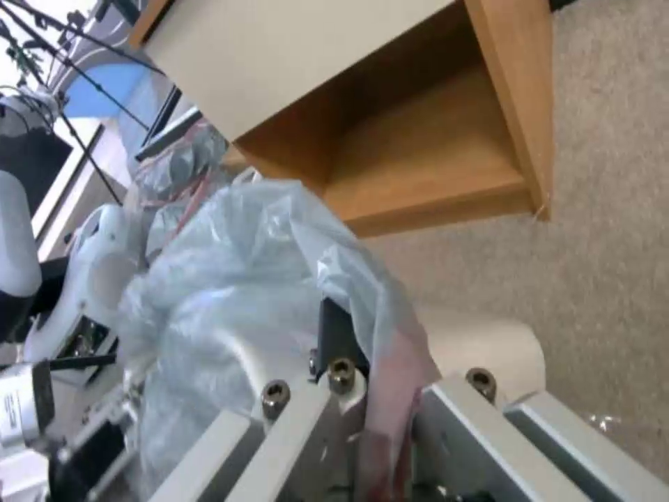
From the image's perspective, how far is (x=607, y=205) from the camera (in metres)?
0.43

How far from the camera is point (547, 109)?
1.630 feet

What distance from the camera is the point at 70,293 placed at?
3.831 ft

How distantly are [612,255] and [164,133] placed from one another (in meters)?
1.71

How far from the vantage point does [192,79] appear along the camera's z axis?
46.0cm

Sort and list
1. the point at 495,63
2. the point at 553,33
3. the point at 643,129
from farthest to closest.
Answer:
the point at 553,33 > the point at 643,129 > the point at 495,63

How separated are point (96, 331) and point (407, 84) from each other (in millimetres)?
1222

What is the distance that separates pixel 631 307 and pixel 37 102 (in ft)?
5.75

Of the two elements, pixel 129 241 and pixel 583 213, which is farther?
pixel 129 241

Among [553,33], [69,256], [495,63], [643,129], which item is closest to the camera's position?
[495,63]

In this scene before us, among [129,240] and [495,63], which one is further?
[129,240]

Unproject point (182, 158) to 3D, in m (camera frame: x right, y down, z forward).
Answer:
(-0.588, -0.263, 1.309)

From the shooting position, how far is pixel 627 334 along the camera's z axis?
1.195 feet

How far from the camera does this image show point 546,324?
41.7 cm

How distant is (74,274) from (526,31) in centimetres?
143.3

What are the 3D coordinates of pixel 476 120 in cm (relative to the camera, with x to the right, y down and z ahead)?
(22.0, -15.0, 52.6)

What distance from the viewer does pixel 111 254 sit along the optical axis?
1243 millimetres

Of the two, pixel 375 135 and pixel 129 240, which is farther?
pixel 129 240

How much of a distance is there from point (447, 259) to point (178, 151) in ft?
3.70

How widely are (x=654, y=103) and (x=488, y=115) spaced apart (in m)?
0.20

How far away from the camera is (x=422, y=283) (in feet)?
1.83

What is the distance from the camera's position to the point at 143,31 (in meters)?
0.41

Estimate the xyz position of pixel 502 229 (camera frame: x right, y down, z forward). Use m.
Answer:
(0.250, -0.022, 0.503)
